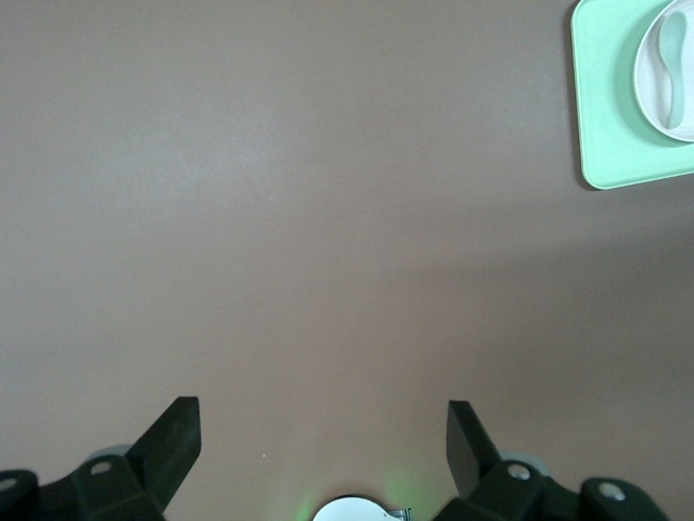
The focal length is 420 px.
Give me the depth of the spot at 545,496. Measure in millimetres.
100

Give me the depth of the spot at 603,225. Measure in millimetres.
627

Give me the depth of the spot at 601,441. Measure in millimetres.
696

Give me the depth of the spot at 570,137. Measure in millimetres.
602

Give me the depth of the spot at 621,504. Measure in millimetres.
93

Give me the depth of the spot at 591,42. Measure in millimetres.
573

